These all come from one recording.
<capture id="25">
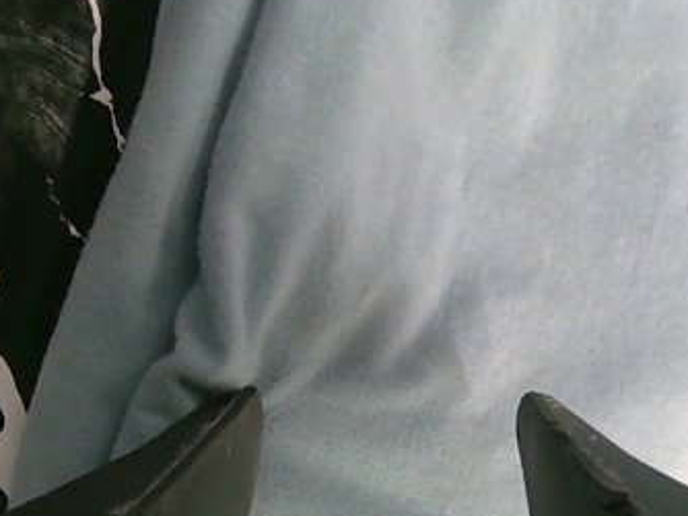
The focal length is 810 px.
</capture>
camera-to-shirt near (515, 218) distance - 172 mm
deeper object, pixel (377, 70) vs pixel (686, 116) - Pixel (686, 116)
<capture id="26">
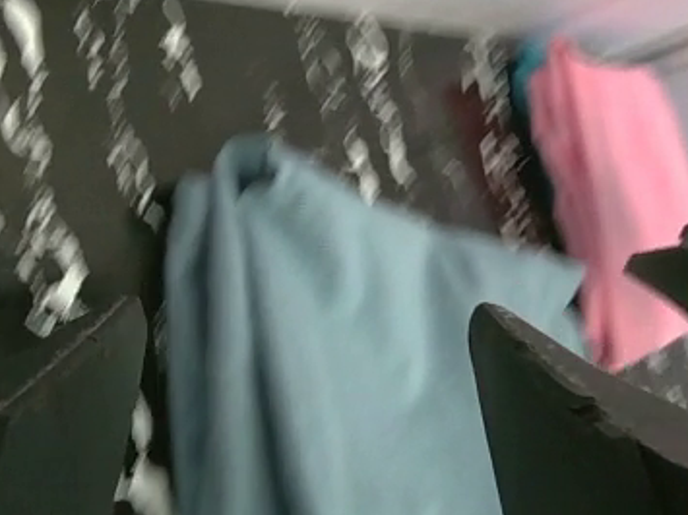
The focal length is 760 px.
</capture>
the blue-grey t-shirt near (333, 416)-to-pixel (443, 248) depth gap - 76 mm
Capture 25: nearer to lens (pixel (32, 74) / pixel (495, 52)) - Pixel (32, 74)
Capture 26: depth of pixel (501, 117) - 491 mm
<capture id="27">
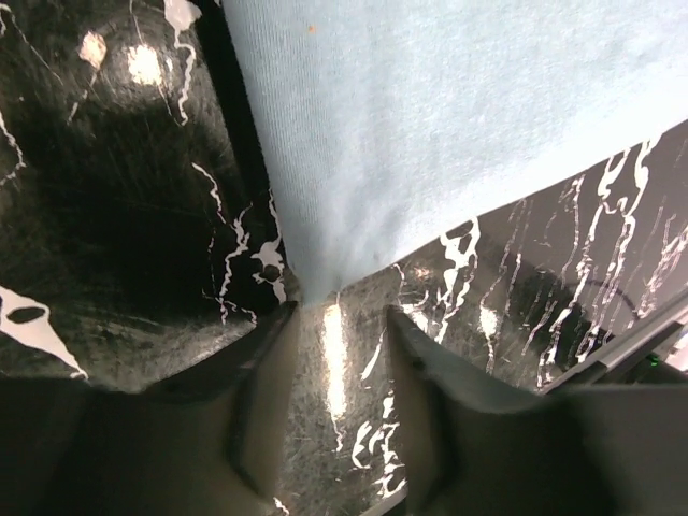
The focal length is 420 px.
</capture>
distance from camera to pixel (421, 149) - 135 mm
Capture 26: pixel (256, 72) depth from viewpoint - 313 mm
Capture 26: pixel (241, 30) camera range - 311 mm
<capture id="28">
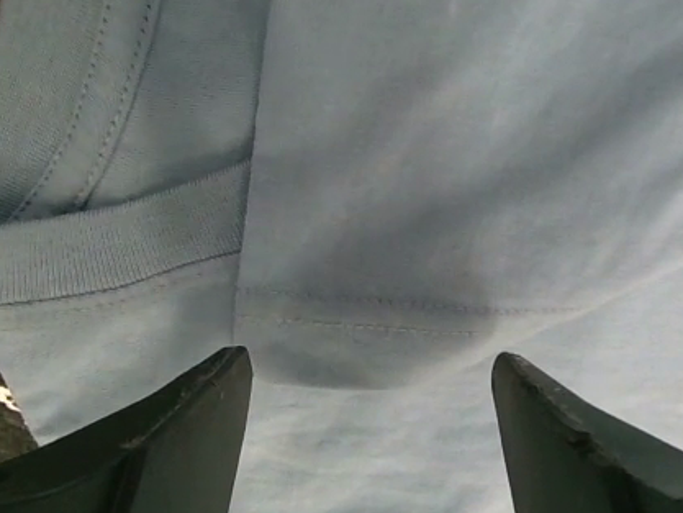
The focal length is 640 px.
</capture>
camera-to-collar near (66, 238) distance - 152 mm
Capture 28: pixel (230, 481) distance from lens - 134 mm
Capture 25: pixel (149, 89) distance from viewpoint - 135 mm
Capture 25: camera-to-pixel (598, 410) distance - 202 mm
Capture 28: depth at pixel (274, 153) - 151 mm
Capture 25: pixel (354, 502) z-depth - 160 mm
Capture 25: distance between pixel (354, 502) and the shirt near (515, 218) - 69 mm
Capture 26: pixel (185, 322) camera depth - 238 mm
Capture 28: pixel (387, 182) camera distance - 158 mm
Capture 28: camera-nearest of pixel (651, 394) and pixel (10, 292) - Pixel (10, 292)
